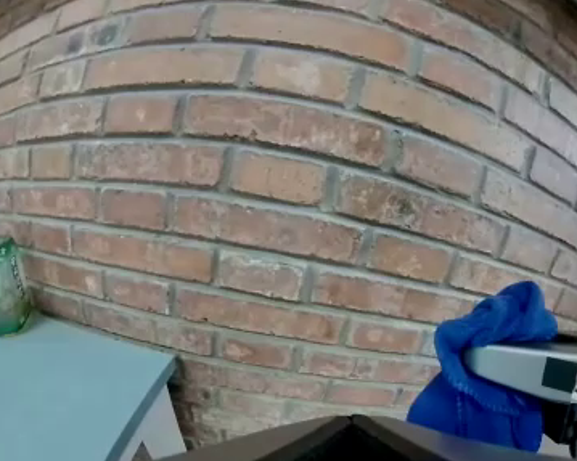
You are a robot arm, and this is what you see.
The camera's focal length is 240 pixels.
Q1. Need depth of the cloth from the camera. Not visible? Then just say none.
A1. Roughly 9.1 centimetres

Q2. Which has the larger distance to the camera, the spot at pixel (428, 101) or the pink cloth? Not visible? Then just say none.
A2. none

